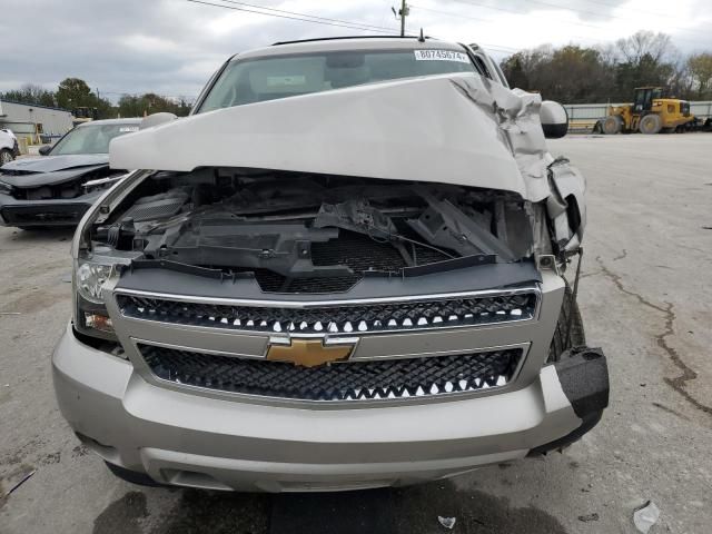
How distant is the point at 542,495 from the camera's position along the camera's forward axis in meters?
2.20

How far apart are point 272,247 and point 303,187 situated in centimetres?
62

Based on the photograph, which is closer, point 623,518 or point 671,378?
point 623,518

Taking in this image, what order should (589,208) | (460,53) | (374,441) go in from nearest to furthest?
(374,441) → (460,53) → (589,208)

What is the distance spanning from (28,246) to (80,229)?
5.84 metres

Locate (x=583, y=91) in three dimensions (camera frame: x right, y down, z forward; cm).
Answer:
(2723, -2097, 6219)

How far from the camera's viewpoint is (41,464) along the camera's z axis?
2443 mm

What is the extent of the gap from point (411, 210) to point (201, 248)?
0.87 m

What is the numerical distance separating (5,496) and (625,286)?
4.66m

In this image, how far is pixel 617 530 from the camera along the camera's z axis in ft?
6.59

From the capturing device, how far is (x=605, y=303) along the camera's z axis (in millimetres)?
4234

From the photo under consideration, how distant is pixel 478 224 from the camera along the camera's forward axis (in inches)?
82.9

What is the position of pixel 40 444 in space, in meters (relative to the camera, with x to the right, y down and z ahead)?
(-1.57, 0.88, 2.59)

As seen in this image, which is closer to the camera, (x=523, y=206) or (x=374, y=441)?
(x=374, y=441)

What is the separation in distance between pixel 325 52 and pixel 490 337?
8.60 feet

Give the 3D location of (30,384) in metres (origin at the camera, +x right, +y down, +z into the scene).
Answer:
(-1.98, 0.71, 3.16)

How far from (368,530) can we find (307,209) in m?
1.31

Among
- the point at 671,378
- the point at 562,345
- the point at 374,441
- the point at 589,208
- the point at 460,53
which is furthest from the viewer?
the point at 589,208

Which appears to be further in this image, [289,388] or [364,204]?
[364,204]

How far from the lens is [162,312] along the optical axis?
1.69 metres

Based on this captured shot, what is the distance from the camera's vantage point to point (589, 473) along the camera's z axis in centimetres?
232

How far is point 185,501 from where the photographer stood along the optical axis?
221 centimetres

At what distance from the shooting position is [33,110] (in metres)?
55.2
